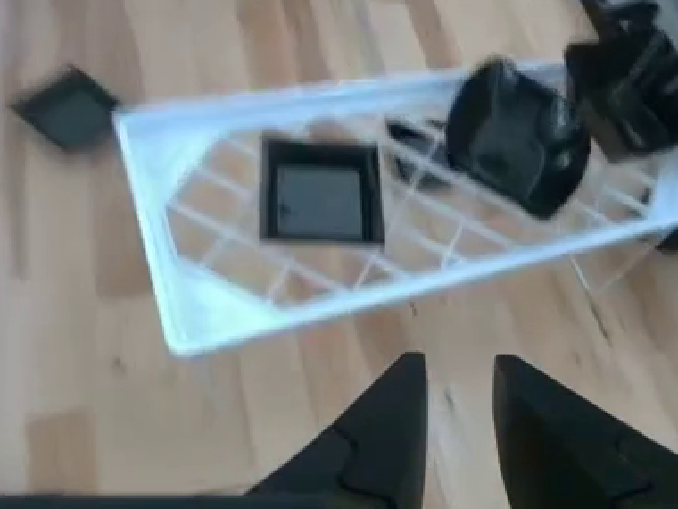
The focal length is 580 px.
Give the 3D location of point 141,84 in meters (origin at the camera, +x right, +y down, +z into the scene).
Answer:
(-0.164, -0.143, 0.517)

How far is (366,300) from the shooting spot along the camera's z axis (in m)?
0.295

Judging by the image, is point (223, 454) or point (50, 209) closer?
point (223, 454)

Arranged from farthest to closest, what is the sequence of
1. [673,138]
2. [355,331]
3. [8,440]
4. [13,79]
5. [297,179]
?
[13,79], [355,331], [8,440], [673,138], [297,179]

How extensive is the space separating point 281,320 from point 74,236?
23.6 cm

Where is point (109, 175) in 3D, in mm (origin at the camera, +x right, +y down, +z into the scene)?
(-175, -60, 472)

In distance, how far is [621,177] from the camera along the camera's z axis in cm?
37.0

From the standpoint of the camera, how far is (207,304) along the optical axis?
28.4cm

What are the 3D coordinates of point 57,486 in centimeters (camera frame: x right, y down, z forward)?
(-17.1, 14.3, 37.0)

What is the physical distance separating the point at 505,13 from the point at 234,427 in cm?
52.0

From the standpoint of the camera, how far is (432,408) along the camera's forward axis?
42.2 cm

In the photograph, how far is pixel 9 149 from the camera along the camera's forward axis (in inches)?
18.53

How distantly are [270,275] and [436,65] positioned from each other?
0.286m

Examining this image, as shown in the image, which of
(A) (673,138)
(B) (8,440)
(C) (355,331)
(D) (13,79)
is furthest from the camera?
(D) (13,79)

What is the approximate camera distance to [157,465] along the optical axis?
382 mm

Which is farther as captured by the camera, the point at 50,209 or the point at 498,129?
the point at 50,209

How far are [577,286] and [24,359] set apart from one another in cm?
42.6

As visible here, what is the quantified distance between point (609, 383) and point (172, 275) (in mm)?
357

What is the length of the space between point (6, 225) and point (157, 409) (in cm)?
17.5

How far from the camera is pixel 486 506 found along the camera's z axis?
39.5cm

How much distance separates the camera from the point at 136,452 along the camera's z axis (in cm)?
38.4

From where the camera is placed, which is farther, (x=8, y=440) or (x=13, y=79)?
(x=13, y=79)

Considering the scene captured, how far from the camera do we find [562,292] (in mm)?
484
